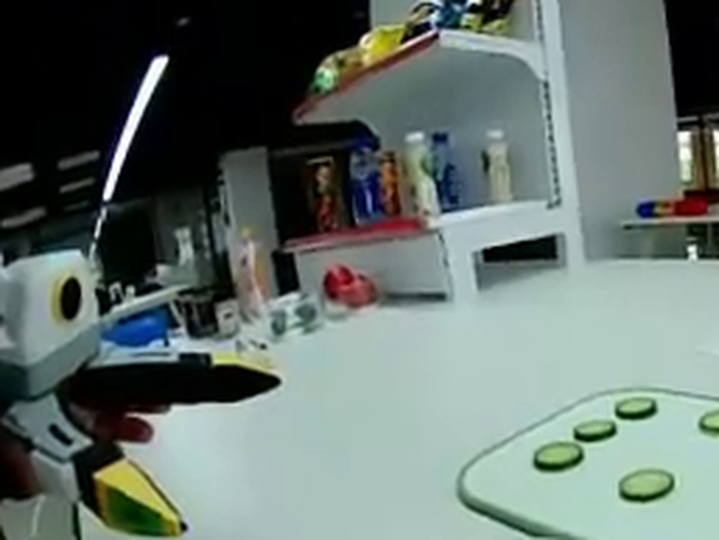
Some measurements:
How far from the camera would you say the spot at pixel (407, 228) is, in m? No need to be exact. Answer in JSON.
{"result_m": 1.2}
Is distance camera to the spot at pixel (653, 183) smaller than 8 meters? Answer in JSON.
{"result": true}
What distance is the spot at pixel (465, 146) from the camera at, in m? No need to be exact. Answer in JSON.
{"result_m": 1.5}
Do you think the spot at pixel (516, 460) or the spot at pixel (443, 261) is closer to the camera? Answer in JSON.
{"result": "spot at pixel (516, 460)"}
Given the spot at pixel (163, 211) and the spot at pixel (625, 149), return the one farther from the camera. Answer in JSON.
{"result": "spot at pixel (163, 211)"}
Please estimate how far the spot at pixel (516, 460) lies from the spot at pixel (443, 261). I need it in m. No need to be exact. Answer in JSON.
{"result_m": 0.8}
